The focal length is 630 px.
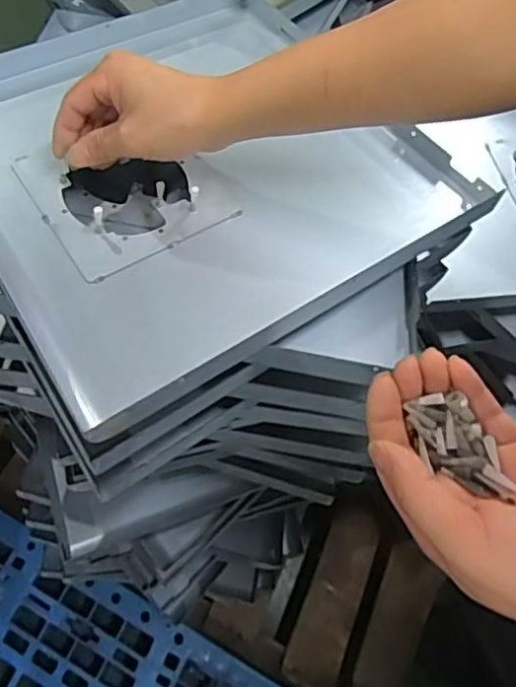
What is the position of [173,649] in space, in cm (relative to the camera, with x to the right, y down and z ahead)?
(-12.6, 39.6, 97.4)

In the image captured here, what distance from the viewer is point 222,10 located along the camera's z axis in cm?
57.0

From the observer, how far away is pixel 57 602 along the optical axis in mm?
979

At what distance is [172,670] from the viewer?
37.96 inches

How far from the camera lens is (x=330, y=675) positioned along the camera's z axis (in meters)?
1.026

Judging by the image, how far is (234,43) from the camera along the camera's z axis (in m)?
0.554

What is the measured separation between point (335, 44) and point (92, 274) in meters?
0.214

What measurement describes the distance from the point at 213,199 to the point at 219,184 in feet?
0.052

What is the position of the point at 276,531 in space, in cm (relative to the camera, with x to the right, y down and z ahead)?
(1.6, 21.8, 87.6)

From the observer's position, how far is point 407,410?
360 millimetres

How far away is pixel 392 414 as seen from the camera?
35.5 cm

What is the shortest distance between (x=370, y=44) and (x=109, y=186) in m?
0.231

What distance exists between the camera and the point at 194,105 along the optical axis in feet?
1.258

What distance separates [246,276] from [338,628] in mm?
770

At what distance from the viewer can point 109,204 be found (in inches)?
18.69

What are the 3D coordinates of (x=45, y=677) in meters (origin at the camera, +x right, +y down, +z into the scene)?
(-0.295, 0.429, 0.947)

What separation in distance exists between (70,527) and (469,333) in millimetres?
458
